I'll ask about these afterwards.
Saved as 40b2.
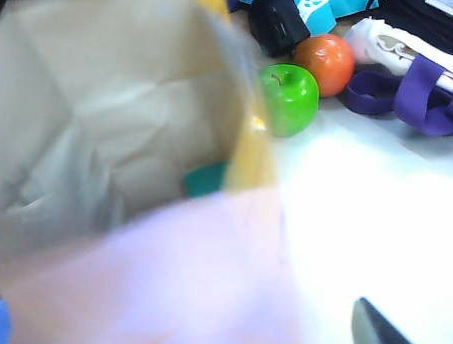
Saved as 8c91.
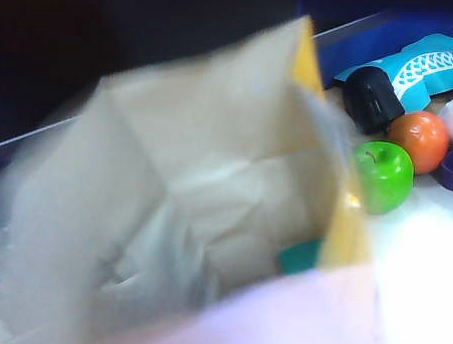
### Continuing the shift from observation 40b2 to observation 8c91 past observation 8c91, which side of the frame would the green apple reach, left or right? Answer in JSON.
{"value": "right"}

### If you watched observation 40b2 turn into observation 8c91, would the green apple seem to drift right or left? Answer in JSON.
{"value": "right"}

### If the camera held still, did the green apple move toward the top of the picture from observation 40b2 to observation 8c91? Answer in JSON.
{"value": "no"}

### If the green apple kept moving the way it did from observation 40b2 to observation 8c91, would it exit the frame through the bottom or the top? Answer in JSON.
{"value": "the bottom"}

